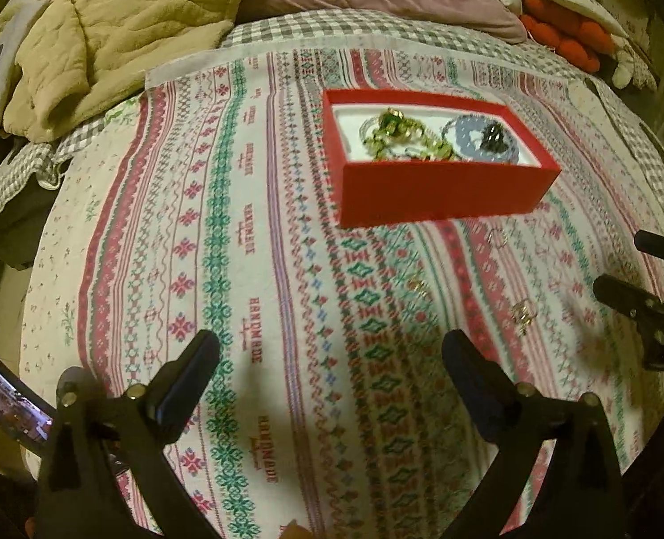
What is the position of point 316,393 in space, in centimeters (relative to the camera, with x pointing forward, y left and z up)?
(13.5, 0.8, -6.6)

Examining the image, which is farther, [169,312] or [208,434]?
[169,312]

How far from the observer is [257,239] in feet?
0.586

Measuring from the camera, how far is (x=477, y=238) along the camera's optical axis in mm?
182

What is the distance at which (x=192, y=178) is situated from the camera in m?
0.204

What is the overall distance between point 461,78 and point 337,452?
1.556ft

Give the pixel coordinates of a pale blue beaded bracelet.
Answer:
[479, 138]

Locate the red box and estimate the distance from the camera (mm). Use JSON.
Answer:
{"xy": [438, 190], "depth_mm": 159}

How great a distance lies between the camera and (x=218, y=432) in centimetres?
12.5

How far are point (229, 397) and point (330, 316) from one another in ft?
0.250

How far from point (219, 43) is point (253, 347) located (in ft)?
1.423

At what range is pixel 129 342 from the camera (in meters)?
0.155

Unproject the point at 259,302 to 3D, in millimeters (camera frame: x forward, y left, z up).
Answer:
(161, 44, -20)

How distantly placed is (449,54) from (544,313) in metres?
0.396

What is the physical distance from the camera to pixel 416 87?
286mm

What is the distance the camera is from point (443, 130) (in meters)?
0.186

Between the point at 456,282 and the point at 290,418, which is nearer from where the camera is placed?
the point at 290,418

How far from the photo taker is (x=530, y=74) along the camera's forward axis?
0.301m

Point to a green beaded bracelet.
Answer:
(402, 138)

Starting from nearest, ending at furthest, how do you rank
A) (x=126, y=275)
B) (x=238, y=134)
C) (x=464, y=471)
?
(x=464, y=471) < (x=126, y=275) < (x=238, y=134)

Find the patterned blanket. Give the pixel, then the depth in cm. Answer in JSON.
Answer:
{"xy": [251, 243], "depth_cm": 17.8}
